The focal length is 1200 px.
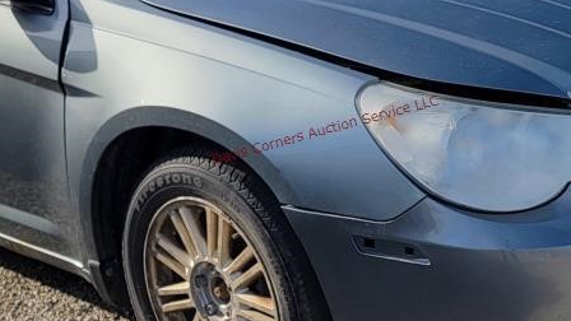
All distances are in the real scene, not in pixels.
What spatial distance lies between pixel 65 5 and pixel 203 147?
0.66m

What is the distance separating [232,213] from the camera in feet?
9.93

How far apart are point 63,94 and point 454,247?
132cm

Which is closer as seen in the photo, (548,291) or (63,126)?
(548,291)

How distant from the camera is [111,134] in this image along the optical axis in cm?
328

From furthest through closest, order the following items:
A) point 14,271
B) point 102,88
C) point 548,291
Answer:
1. point 14,271
2. point 102,88
3. point 548,291

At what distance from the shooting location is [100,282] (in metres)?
3.60

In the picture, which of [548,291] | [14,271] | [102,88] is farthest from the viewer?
[14,271]

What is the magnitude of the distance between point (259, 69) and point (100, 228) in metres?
0.84

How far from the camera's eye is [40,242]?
3758mm

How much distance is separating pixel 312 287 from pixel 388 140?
0.44 metres

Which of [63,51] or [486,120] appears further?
[63,51]

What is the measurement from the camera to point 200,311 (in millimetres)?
3324

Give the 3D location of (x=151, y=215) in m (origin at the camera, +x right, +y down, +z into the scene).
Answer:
(-0.37, 0.15, 3.31)

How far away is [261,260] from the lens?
301cm

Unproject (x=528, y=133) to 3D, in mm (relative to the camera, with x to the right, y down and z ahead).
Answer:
(553, -62, 2713)

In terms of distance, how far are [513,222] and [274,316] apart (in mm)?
733

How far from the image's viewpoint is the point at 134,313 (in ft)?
12.0

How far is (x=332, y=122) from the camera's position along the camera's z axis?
280 cm

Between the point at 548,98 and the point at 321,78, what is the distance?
1.75ft

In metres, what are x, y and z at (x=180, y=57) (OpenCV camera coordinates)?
(-0.27, -0.27, 3.11)

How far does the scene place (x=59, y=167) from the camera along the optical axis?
3.52m

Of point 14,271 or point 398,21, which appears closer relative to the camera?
point 398,21
